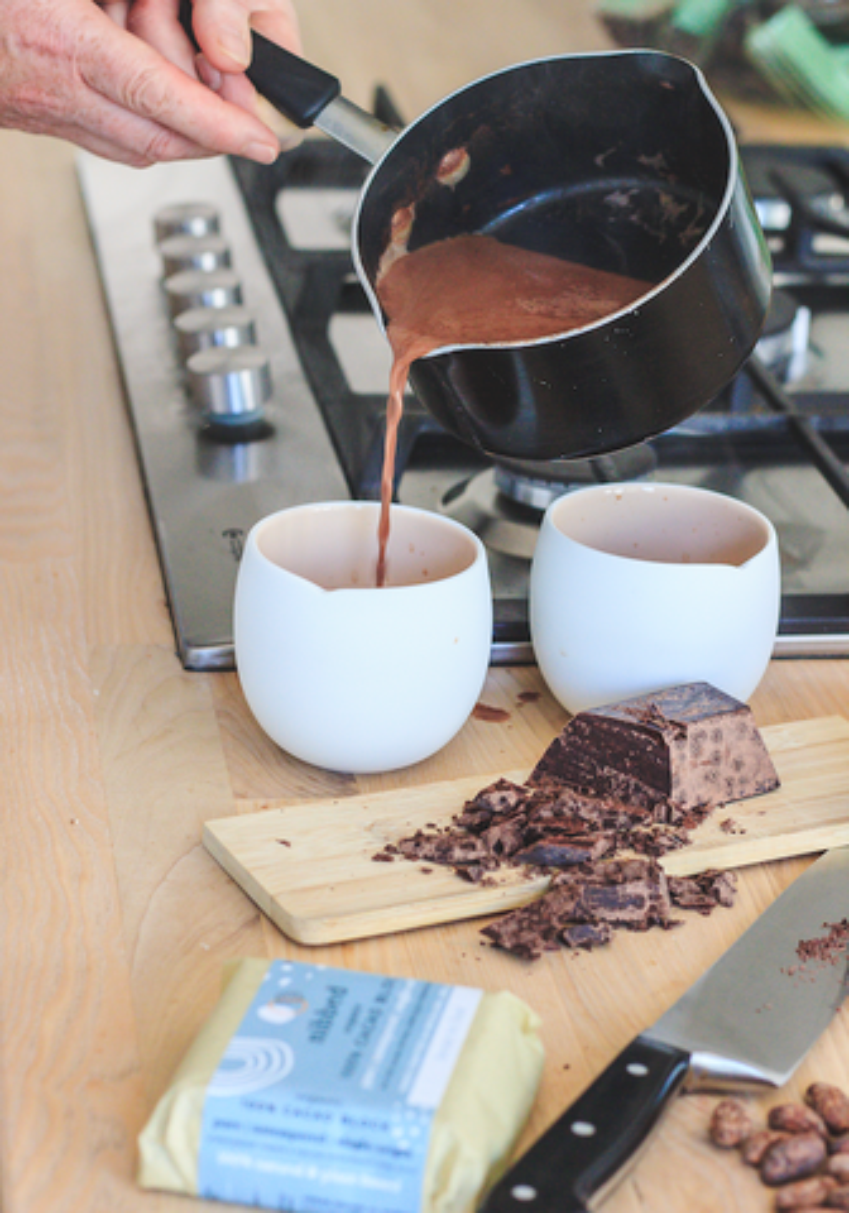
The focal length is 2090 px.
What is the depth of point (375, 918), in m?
0.616
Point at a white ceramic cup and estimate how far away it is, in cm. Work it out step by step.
Location: (362, 633)
Edge pixels: (339, 504), (385, 769)
Apparent span = sqrt((385 - 339)**2 + (769 - 504)**2) = 269 px
Actual span ~ 8.7 cm
Distance = focal length * actual span / apparent span = 2090 * 8.7 / 269 = 67.6 cm
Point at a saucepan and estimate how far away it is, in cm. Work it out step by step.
Location: (572, 203)
Edge pixels: (258, 36), (728, 375)
Apparent span = sqrt((728 - 258)**2 + (375 - 36)**2) = 580 px
Actual span ~ 20.7 cm
Distance = focal length * actual span / apparent span = 2090 * 20.7 / 580 = 74.6 cm
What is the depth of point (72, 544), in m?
0.829
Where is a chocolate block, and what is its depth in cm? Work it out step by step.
Location: (663, 751)
Edge pixels: (544, 754), (764, 749)
Apparent span = sqrt((764 - 544)**2 + (754 - 749)**2) = 220 px
Actual span ~ 7.0 cm
Distance = focal length * actual span / apparent span = 2090 * 7.0 / 220 = 66.5 cm
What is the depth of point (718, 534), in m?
0.736
